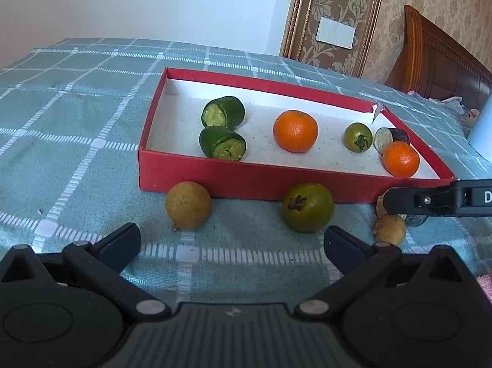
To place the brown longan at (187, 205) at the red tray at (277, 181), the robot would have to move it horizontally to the right in the image.
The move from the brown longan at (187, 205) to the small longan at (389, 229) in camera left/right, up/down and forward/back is 13.7 centimeters to the right, 2.4 centimeters down and 1.7 centimeters forward.
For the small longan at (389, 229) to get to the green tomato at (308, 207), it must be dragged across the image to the left.
